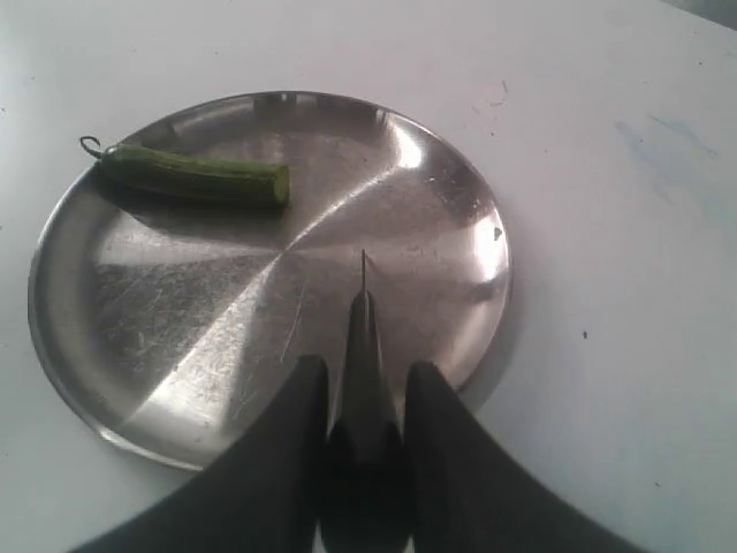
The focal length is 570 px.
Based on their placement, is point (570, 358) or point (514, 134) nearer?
point (570, 358)

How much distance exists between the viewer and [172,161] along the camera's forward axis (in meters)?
0.342

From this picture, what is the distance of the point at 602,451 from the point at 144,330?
23.4 centimetres

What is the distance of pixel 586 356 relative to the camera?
305mm

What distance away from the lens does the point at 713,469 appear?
10.50 inches

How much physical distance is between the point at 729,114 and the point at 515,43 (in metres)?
0.180

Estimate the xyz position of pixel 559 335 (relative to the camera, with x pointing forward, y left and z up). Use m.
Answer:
(0.314, -0.106, -0.048)

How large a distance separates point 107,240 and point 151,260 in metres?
0.033

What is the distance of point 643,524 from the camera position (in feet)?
0.826

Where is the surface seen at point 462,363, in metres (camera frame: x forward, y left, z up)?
(0.287, -0.048, -0.058)

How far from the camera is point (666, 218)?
0.369 m

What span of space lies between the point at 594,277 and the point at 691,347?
62 millimetres

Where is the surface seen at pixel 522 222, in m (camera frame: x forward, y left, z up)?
(0.369, -0.101, 0.017)

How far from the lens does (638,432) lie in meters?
0.279

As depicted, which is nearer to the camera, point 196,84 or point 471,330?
point 471,330

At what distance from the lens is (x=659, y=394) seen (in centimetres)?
29.1

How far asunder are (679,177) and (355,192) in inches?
8.83

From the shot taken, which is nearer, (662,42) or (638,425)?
(638,425)

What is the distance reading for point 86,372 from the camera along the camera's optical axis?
0.279 meters

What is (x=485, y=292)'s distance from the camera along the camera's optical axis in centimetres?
31.4

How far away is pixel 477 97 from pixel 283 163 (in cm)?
17.5
